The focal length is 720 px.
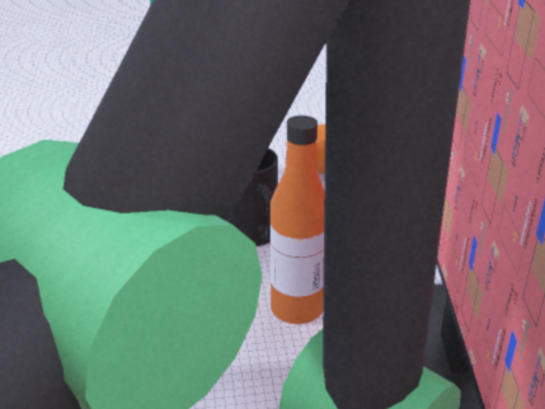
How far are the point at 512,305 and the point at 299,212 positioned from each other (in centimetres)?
25.7

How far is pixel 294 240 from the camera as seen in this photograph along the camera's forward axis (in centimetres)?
72.7

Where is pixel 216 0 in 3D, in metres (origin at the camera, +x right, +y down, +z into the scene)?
(-0.017, -0.063, 0.223)

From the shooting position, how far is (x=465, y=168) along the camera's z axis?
62.6 centimetres

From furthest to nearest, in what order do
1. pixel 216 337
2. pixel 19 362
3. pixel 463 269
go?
pixel 463 269 > pixel 216 337 > pixel 19 362

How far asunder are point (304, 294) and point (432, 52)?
50.7 centimetres

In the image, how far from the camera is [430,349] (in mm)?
743

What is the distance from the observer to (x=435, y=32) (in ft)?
0.915

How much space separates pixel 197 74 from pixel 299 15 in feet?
0.122

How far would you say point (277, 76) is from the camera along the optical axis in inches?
9.16

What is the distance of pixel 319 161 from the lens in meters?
1.013

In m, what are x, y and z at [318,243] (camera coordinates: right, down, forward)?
(0.047, 0.039, 0.736)

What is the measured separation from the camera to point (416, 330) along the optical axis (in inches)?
14.99

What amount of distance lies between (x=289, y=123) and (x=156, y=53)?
45.8 centimetres

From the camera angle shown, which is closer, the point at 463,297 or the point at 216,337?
the point at 216,337

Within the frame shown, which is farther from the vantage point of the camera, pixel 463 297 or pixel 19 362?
pixel 463 297

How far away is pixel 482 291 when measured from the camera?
0.578 m

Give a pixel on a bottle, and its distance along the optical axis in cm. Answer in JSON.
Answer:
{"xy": [297, 229], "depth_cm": 71.8}
